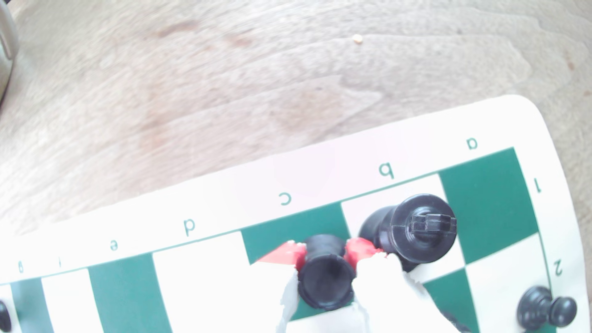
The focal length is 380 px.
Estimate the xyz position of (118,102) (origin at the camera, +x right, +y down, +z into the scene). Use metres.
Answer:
(-0.090, -0.034, 0.155)

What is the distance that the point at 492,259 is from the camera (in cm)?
12.8

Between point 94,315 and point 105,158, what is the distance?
7.2cm

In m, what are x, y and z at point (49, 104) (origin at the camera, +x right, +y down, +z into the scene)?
(-0.147, -0.040, 0.159)

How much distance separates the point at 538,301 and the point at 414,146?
0.082 m

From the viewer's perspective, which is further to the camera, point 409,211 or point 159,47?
point 159,47

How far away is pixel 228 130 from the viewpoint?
0.148m

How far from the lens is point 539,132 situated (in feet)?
0.456

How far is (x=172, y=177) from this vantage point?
144 millimetres

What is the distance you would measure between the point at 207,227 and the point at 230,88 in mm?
58

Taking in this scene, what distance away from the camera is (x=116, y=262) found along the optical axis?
13.5cm

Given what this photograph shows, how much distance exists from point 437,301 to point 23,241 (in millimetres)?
200

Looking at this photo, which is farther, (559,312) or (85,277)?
(85,277)

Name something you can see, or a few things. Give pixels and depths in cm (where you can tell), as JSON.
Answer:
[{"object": "chess mat", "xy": [400, 137], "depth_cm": 14.2}, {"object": "black king", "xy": [416, 230], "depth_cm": 7.8}, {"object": "black rook", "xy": [325, 283]}]

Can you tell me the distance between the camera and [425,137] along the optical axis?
14.2 centimetres

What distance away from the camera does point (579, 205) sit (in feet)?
0.428

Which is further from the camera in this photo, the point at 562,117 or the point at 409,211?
the point at 562,117

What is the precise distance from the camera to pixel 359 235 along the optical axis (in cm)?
13.4
